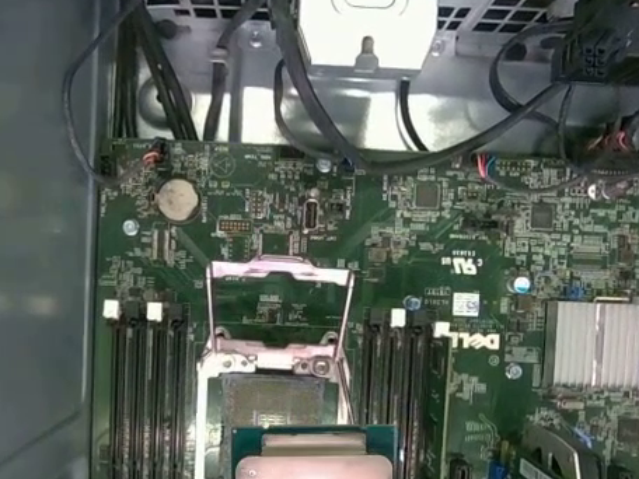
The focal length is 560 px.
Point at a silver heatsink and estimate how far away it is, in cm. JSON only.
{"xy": [596, 339], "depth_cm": 27.3}
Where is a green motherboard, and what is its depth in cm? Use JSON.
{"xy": [458, 262], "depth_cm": 28.2}
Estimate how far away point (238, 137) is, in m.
0.29
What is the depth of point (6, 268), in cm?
19.5
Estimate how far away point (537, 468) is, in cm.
24.0
